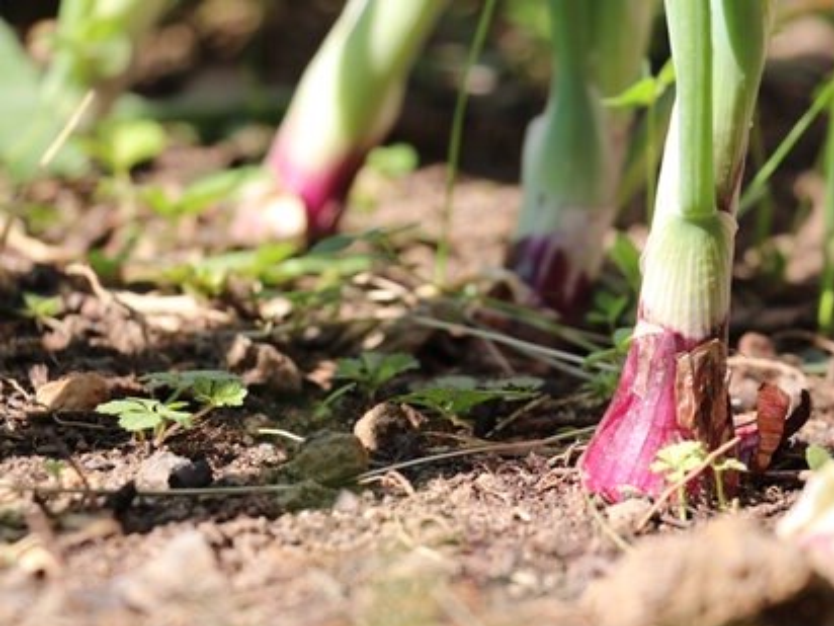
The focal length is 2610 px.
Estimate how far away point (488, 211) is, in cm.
68.6
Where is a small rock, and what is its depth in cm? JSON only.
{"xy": [173, 574], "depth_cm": 41.3}
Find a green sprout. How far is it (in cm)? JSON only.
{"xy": [175, 406], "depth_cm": 47.3}
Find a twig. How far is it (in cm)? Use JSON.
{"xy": [472, 452], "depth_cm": 47.9}
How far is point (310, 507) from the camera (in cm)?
44.8
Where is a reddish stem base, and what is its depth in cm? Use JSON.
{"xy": [638, 420], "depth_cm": 45.3}
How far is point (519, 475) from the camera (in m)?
0.47
